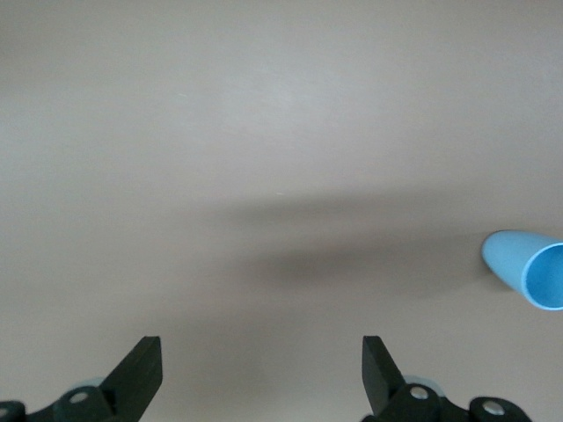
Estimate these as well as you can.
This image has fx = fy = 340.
- remaining stroke from the jaw tips to the blue cup located at (524, 258): 22.7 centimetres
- the blue cup located at (524, 258) L/R of the gripper: Right
